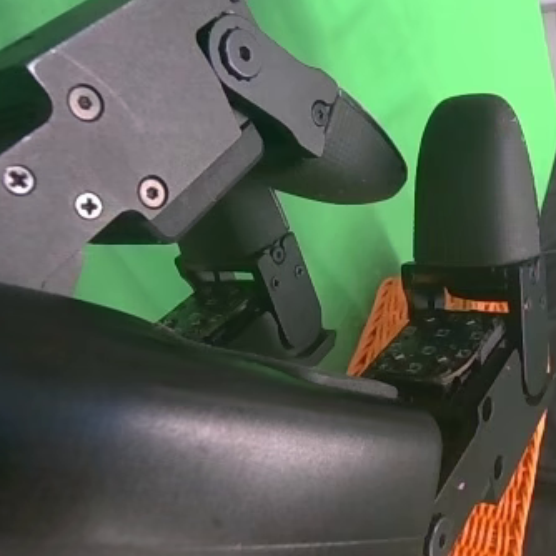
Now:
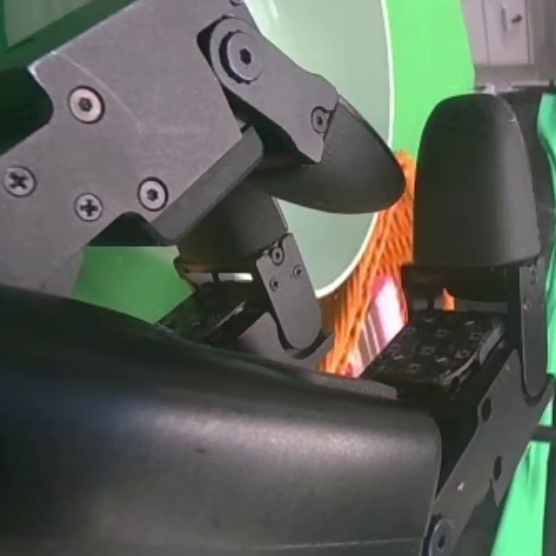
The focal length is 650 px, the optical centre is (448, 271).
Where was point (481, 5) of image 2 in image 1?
out of view
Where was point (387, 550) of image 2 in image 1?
on the gripper
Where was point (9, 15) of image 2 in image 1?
hidden
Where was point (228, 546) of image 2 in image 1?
on the gripper
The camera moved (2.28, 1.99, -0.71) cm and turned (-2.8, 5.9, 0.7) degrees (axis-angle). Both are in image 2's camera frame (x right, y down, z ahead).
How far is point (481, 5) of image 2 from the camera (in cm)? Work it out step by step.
Match in image 1: out of view, so can't triangulate
Depth ≈ 215.8 cm
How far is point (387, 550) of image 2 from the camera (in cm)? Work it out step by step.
Match in image 1: it moves with the camera, so can't triangulate
Depth ≈ 9.6 cm
